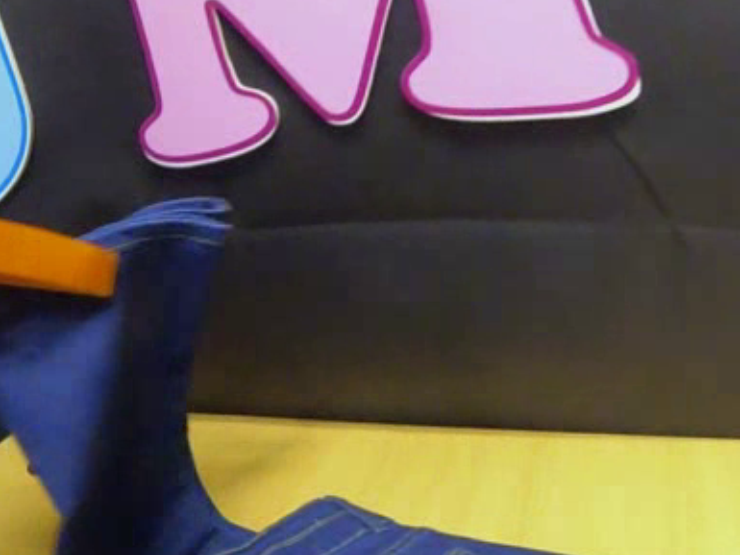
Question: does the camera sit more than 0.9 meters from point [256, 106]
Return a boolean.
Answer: false

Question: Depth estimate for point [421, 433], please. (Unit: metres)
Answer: 0.597 meters

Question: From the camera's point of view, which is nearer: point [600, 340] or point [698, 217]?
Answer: point [698, 217]

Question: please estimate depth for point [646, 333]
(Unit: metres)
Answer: 0.485 meters

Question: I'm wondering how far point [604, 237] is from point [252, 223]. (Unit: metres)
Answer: 0.275 meters

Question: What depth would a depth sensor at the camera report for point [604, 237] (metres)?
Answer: 0.447 meters

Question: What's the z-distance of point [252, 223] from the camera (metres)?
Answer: 0.497 meters

